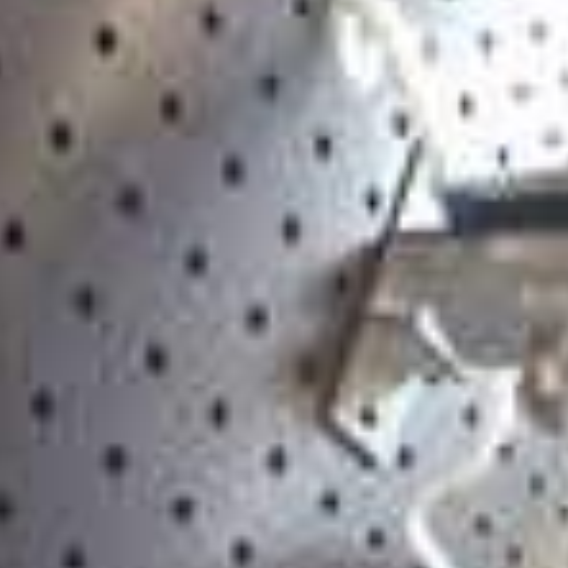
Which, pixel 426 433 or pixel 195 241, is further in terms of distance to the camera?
pixel 426 433

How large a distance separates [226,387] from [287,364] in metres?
0.02

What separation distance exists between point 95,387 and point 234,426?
0.150ft

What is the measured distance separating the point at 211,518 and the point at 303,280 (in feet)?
0.21

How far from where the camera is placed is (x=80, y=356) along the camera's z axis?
0.708ft

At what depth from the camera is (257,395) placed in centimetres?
24.8

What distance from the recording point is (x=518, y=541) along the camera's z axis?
32.0cm

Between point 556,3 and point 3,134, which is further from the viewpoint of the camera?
point 556,3

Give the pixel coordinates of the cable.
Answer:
(379, 42)

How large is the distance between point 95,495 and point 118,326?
0.04 meters

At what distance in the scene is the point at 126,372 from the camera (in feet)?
0.73

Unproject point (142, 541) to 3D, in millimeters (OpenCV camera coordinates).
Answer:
(-41, 56, 226)

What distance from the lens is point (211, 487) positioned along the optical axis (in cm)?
23.9

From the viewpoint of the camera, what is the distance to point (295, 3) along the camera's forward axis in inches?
10.12

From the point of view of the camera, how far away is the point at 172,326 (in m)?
0.23

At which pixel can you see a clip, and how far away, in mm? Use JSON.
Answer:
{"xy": [395, 364], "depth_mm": 275}

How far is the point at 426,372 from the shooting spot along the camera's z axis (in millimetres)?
273

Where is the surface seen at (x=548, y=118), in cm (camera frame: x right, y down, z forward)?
(11.3, -5.3, 32.9)

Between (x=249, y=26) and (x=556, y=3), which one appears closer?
(x=249, y=26)
